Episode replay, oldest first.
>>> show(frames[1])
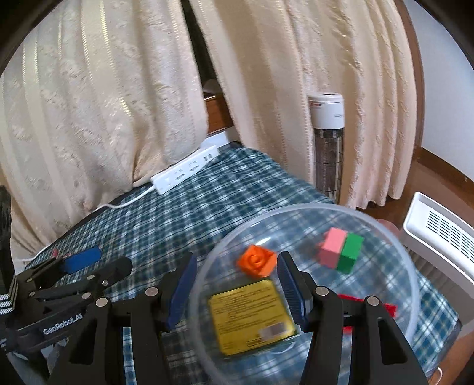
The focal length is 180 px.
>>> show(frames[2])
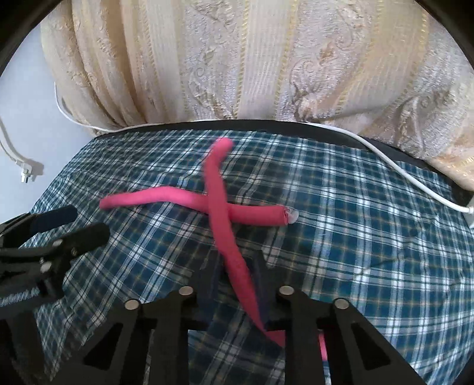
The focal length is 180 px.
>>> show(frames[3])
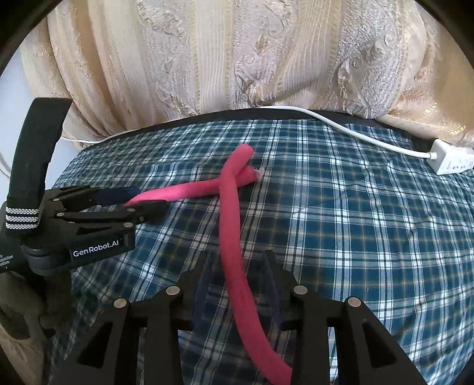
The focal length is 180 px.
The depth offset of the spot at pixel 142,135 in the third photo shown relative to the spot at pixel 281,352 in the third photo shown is 10.0 inches.
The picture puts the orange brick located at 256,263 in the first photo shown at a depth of 7.4 inches.
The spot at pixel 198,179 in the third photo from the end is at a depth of 16.1 inches.
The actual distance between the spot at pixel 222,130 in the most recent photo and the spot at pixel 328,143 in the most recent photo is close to 6.1 inches.
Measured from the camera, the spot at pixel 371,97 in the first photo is 21.4 inches away.
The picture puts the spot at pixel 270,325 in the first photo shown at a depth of 4.8 inches.
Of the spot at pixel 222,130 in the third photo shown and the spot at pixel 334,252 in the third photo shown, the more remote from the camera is the spot at pixel 222,130 in the third photo shown.
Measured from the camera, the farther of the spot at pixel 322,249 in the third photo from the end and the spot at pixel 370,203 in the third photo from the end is the spot at pixel 370,203 in the third photo from the end.
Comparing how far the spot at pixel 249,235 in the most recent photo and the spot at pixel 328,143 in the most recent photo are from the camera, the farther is the spot at pixel 328,143 in the most recent photo.
